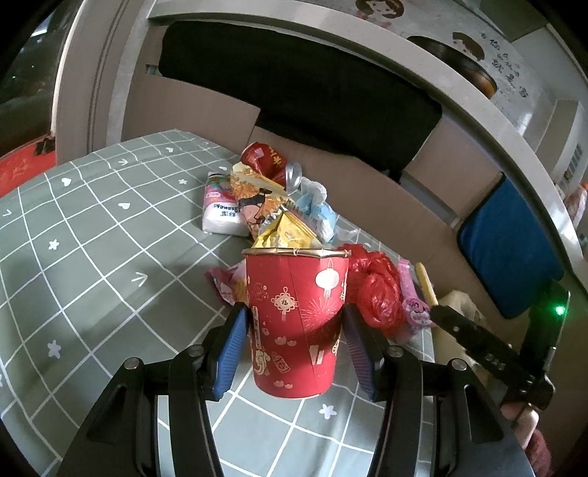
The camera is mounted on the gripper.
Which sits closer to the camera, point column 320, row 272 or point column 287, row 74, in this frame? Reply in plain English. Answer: That would be point column 320, row 272.
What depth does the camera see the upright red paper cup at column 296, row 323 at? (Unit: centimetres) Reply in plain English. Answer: It's 9.9 centimeters away.
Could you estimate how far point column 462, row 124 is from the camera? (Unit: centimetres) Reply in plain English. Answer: About 26.4 centimeters from the camera.
